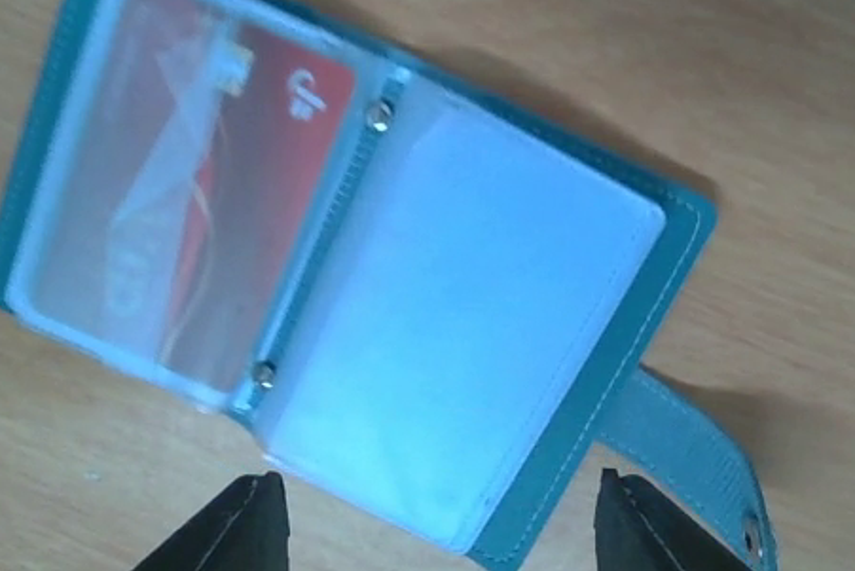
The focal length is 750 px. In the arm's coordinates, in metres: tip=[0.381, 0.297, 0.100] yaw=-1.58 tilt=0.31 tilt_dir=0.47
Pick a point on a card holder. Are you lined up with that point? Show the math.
Card holder: at (275, 217)
Going straight down, the gripper lands at: (490, 343)
Offset right in the image ~ -0.050 m
Offset up in the image ~ 0.027 m
Image right, in the arm's axes = (cos(yaw), sin(yaw)) = (cos(-1.58), sin(-1.58)) = (-0.009, -1.000)
Image up, in the arm's axes = (-sin(yaw), cos(yaw)) = (1.000, -0.009)
Move = offset right * image right + offset up * image up = -0.050 * (-0.009, -1.000) + 0.027 * (1.000, -0.009) = (0.027, 0.050) m
Goal = tip + move = (0.381, 0.297) + (0.027, 0.050) = (0.408, 0.347) m
Length of the move = sqrt(0.027**2 + 0.050**2) = 0.057 m
Lined up (within 0.02 m)? 0.057 >= 0.02, so no
